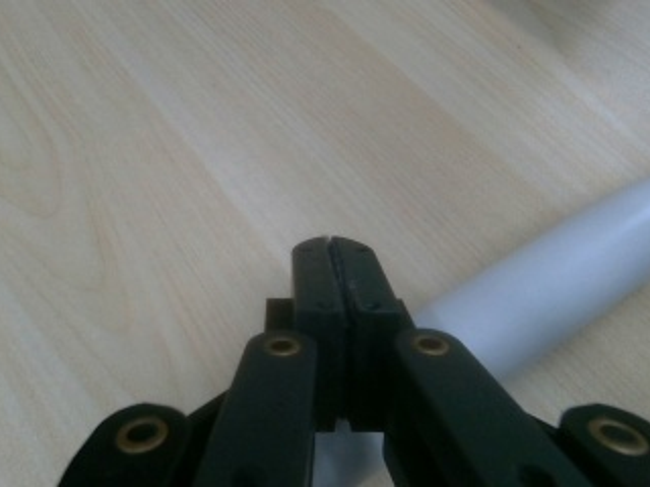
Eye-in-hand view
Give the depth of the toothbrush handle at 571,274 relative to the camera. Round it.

The estimated depth of the toothbrush handle at 571,274 from the camera is 5 inches.

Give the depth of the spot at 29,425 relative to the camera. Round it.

The estimated depth of the spot at 29,425 from the camera is 4 inches.

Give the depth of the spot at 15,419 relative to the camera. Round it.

The estimated depth of the spot at 15,419 from the camera is 4 inches.

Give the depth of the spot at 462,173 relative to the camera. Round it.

The estimated depth of the spot at 462,173 from the camera is 6 inches.

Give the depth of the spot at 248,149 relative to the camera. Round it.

The estimated depth of the spot at 248,149 from the camera is 6 inches.

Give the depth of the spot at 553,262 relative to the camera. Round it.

The estimated depth of the spot at 553,262 from the camera is 5 inches.

